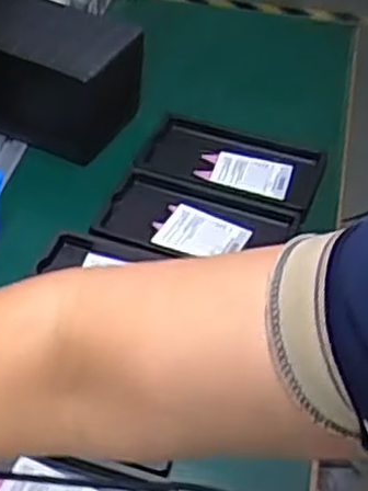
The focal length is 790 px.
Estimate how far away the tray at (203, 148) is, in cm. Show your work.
Edges: (148, 141), (319, 185)
Physical size ≈ 16.6 cm
Size in pixels = √((319 - 148)² + (185 - 141)²) = 177 px
Depth = focal length × physical size / size in pixels = 790 × 16.6 / 177 = 74.1 cm
